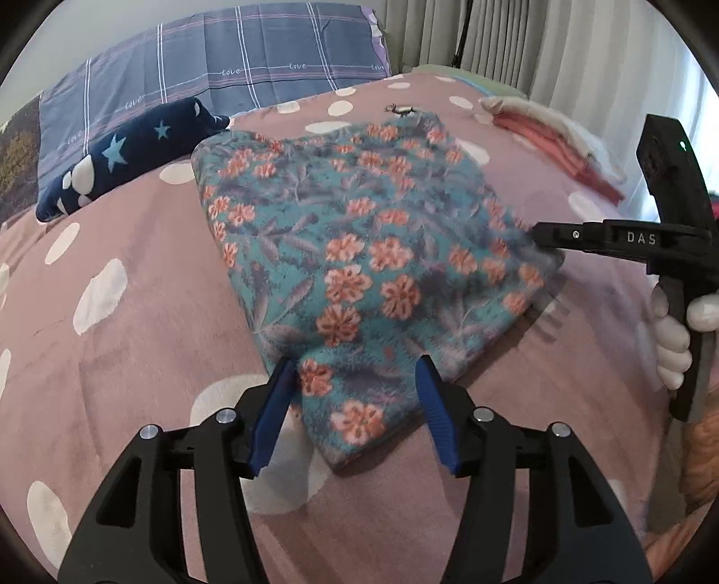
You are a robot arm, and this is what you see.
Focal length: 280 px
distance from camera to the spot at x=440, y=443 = 7.6 centimetres
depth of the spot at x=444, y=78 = 66.7 centimetres
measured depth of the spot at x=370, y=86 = 67.9 centimetres
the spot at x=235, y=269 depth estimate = 14.0 centimetres
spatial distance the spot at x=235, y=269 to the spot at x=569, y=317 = 22.3 centimetres
